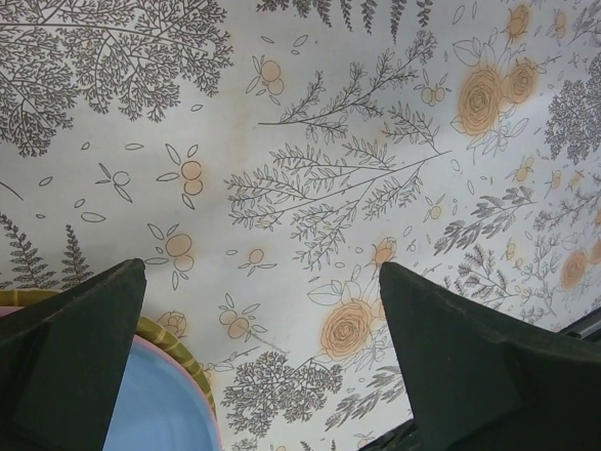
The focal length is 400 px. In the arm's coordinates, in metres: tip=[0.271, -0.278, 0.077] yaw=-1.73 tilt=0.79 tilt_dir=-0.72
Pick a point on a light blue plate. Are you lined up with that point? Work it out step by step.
Light blue plate: pixel (163, 423)
Spot straight below the gripper: (207, 234)
Error right in the image ≈ -0.033 m
Error up in the image ≈ -0.081 m
Image right, in the arm's axes = (cos(yaw), sin(yaw)) = (cos(-1.73), sin(-1.73)) = (-0.159, -0.987)
Image up, in the arm's axes = (-sin(yaw), cos(yaw)) = (0.987, -0.159)
Move = error right × image right + error up × image up = -0.033 × (-0.159, -0.987) + (-0.081) × (0.987, -0.159) = (-0.075, 0.045) m
Target = tip + move = (0.271, -0.278) + (-0.075, 0.045) = (0.196, -0.233) m
Distance to move = √((-0.075)² + 0.045²) = 0.087 m
Lined up (within 0.02 m)? 0.087 ≥ 0.02, so no
